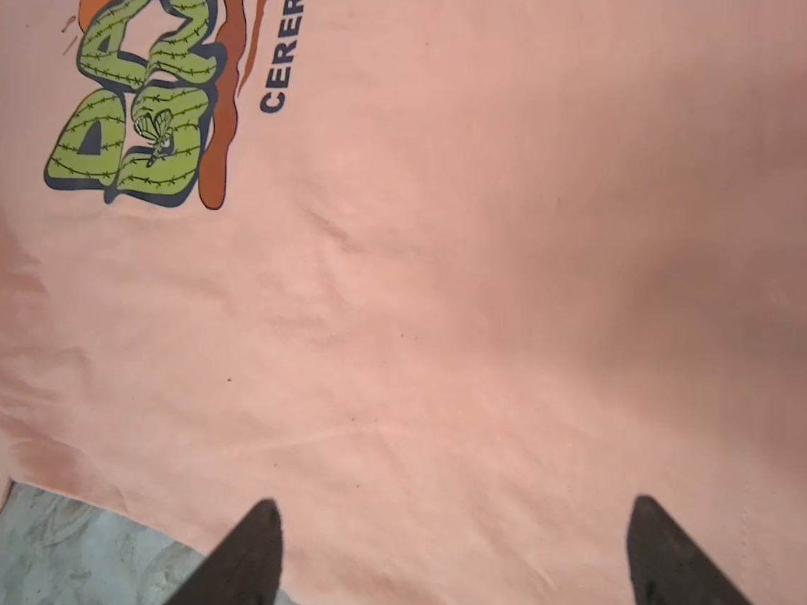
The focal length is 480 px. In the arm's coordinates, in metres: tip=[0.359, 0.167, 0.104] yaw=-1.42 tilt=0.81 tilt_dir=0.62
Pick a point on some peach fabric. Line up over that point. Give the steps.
Peach fabric: at (491, 314)
Where the gripper would land: (552, 456)
Gap right in the image ~ -0.021 m
Gap up in the image ~ 0.047 m
Image right, in the arm's axes = (cos(yaw), sin(yaw)) = (cos(-1.42), sin(-1.42)) = (0.150, -0.989)
Image up, in the arm's axes = (-sin(yaw), cos(yaw)) = (0.989, 0.150)
Move = gap right * image right + gap up * image up = -0.021 * (0.150, -0.989) + 0.047 * (0.989, 0.150) = (0.043, 0.028) m
Goal = tip + move = (0.359, 0.167) + (0.043, 0.028) = (0.402, 0.195) m
Length of the move = sqrt(0.043**2 + 0.028**2) = 0.051 m
Already lined up (within 0.02 m)? 0.051 >= 0.02, so no
